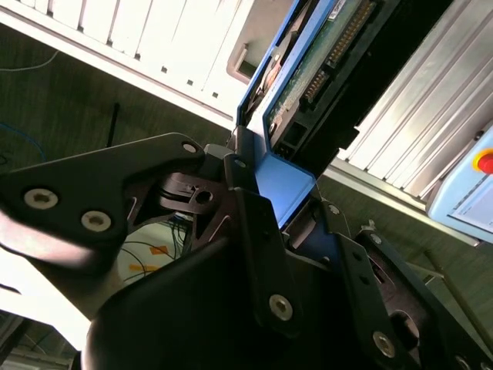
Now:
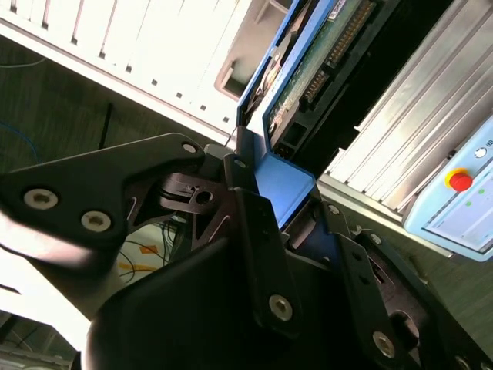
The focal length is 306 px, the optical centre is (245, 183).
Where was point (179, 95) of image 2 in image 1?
[190, 82]
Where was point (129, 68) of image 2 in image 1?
[137, 55]
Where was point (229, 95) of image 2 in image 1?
[243, 78]
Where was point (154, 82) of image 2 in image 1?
[164, 70]
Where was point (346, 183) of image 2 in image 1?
[365, 170]
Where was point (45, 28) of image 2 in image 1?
[50, 16]
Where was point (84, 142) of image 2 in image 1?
[91, 144]
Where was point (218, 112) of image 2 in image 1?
[231, 99]
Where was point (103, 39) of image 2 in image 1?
[110, 26]
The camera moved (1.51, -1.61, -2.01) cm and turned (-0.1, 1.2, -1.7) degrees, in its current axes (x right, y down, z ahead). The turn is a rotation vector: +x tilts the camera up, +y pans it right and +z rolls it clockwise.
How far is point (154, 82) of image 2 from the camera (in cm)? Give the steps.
Same point in image 1: (164, 70)
Lens distortion: small
Corrected for the turn = (164, 70) rotated by (0.1, -1.2, 1.7) degrees = (160, 66)
Shift in y = 66 - 82 = -16 px
Pixels from centre = 66 - 183 = -117 px
Depth = (focal length · move down - pixels from centre · move ahead) / shift = (306 · (-1.61) - (-117) · (-2.01)) / (-16) = (-492.66 - 235.17) / (-16) = -727.83 / (-16) = 45.5 cm
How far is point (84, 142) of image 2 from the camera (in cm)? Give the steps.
Same point in image 1: (91, 144)
Lens distortion: small
Corrected for the turn = (91, 144) rotated by (0.1, -1.2, 1.7) degrees = (84, 138)
Shift in y = 138 - 142 = -4 px, too small to triangulate
Depth by eye ≈ 141.5 cm
